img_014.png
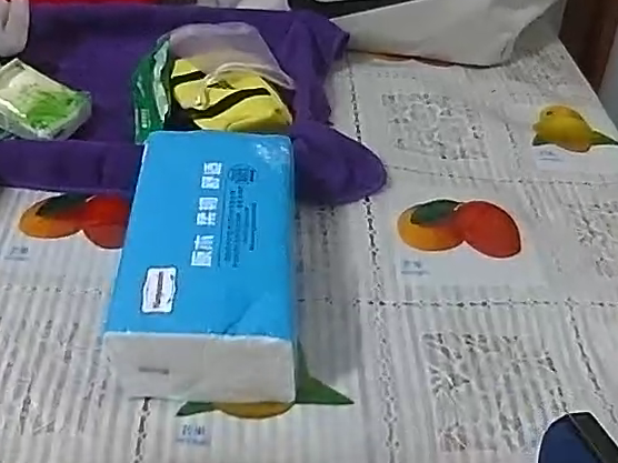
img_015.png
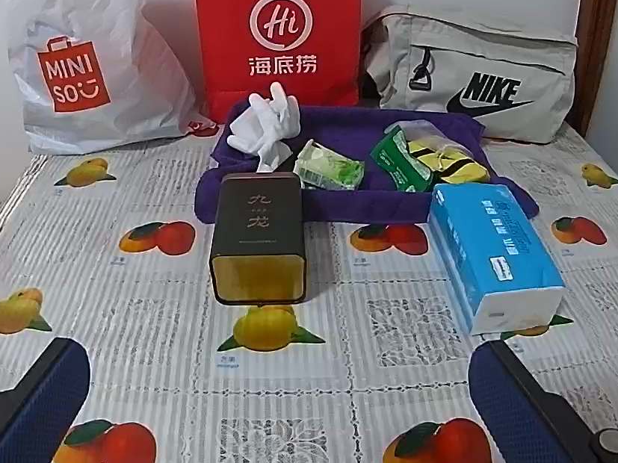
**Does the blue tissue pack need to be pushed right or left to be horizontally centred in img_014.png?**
right

